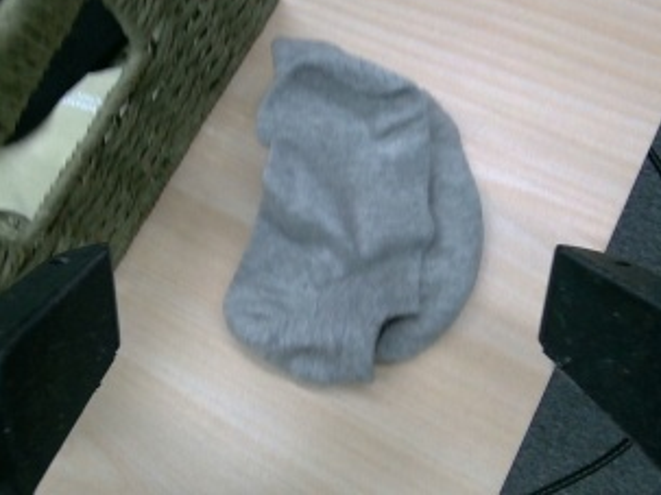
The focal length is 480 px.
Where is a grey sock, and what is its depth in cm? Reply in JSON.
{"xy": [363, 219], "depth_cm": 20.3}
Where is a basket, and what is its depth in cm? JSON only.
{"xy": [184, 103], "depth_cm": 21.1}
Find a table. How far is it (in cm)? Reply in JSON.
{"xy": [522, 70], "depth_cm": 22.3}
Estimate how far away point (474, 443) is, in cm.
19.3
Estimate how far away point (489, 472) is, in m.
0.19
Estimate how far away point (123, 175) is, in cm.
19.4
